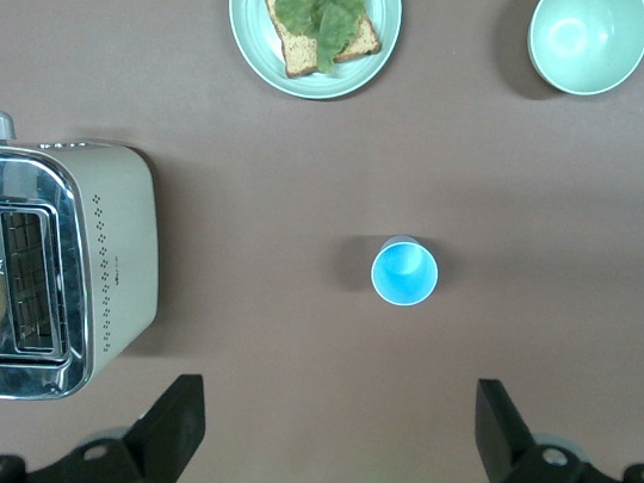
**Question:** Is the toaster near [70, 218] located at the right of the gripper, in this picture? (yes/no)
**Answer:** no

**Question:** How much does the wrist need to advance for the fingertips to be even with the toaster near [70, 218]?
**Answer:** That'd be 0.265 m.

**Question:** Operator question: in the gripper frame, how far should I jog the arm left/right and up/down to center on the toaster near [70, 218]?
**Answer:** Move 0.267 m left and 0.049 m up.

